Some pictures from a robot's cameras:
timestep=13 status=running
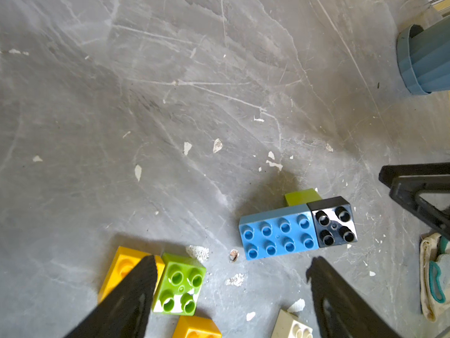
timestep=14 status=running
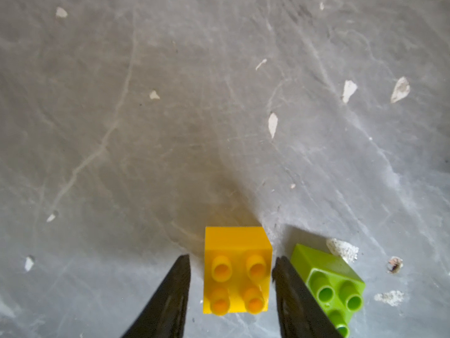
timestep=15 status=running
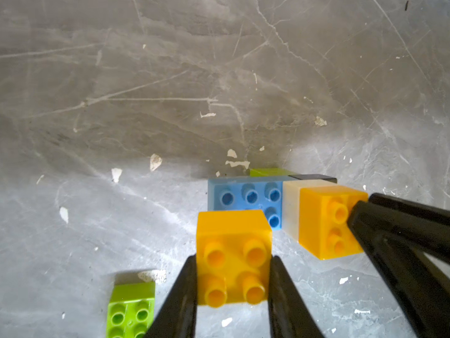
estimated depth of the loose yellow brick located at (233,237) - 0.084 m
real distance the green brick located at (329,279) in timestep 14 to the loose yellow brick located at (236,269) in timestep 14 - 0.048 m
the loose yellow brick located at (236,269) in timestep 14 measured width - 0.030 m
